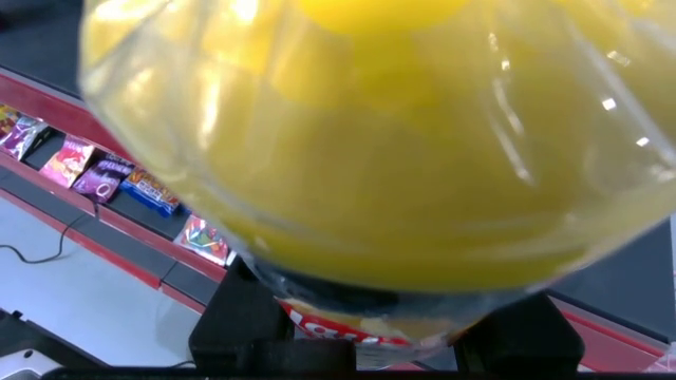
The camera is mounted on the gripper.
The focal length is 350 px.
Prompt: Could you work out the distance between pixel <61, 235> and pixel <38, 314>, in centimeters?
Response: 28.4 centimeters

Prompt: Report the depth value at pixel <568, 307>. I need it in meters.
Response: 0.236 meters

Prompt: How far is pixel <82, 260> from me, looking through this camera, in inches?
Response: 49.1 inches

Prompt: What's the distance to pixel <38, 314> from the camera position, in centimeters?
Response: 116.8 centimeters

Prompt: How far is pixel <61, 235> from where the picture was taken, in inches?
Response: 51.5 inches

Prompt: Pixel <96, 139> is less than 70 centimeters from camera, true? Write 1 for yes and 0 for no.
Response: 1

